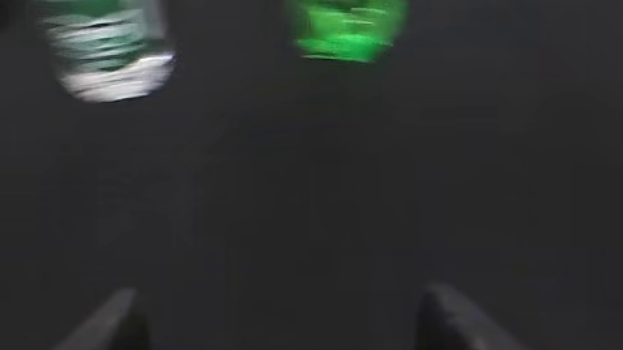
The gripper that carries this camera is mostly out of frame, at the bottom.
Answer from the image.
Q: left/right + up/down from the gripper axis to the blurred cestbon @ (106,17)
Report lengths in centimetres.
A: 8.8cm to the left, 2.3cm up
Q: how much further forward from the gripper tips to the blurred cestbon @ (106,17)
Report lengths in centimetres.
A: around 24.7cm
